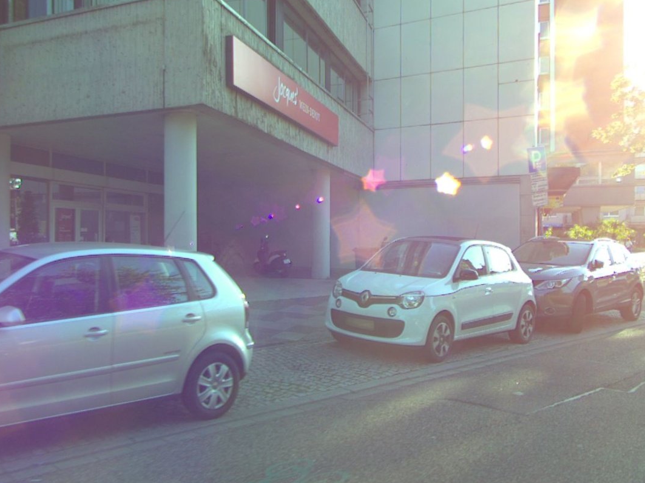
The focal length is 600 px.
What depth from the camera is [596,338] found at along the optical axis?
399 inches

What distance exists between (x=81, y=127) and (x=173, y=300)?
8562 mm

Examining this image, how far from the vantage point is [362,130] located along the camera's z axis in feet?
73.3

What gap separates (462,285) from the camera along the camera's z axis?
8.44 m

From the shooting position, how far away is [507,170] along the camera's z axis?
22.8 m

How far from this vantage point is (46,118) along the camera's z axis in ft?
36.1

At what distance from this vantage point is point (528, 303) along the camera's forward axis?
9.90 m

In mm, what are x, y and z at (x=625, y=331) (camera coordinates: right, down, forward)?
(4947, 1435, 11190)

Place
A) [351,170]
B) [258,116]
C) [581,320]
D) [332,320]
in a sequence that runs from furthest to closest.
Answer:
[351,170]
[258,116]
[581,320]
[332,320]

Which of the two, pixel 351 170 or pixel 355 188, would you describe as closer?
pixel 351 170

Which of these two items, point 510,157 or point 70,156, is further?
point 510,157

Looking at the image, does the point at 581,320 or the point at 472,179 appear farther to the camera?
the point at 472,179

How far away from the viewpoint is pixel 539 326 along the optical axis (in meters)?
11.4

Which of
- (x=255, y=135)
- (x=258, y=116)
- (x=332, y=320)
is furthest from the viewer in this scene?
(x=255, y=135)

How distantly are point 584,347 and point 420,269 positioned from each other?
9.00 feet

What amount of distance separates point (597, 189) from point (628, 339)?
146 feet

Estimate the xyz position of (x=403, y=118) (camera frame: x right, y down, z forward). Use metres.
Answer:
(3.01, -4.59, 24.14)

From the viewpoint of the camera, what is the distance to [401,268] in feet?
28.1

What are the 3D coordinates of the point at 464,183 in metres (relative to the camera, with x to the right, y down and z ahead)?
(5.00, -2.04, 23.12)

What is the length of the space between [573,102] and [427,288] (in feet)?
161

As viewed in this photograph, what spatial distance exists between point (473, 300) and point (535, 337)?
7.17 ft

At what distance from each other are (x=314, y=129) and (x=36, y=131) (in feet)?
24.0

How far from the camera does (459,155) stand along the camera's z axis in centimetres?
2338
